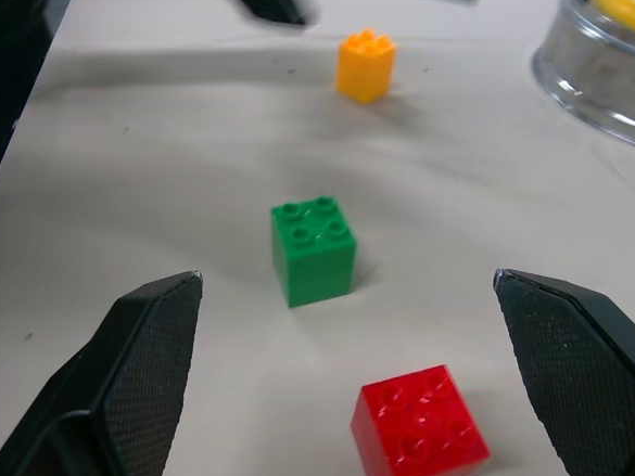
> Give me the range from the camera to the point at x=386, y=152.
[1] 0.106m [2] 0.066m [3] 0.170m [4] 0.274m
4
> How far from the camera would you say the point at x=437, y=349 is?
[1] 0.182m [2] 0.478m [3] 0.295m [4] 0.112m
1
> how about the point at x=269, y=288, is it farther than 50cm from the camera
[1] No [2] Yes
1
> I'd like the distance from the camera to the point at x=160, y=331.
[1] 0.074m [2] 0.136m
1
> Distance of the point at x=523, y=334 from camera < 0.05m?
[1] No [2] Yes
1
